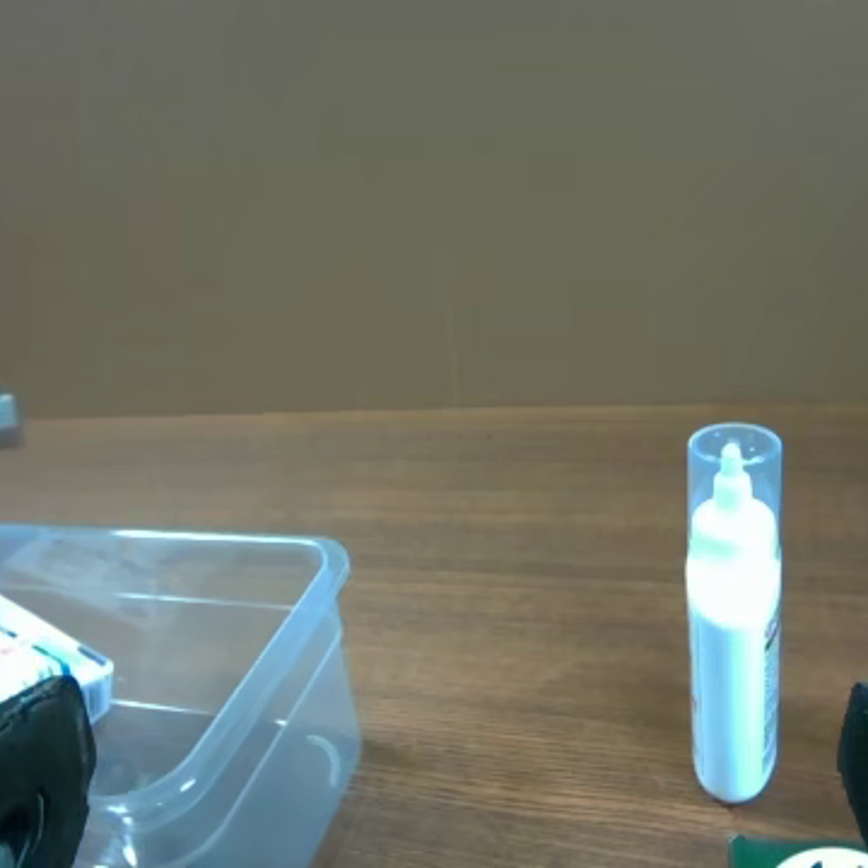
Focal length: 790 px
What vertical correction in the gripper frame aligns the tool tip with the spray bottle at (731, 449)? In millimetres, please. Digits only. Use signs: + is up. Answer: -38
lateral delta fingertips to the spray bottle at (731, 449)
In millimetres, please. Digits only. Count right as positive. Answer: 77
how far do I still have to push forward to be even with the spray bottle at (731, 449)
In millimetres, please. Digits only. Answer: 154
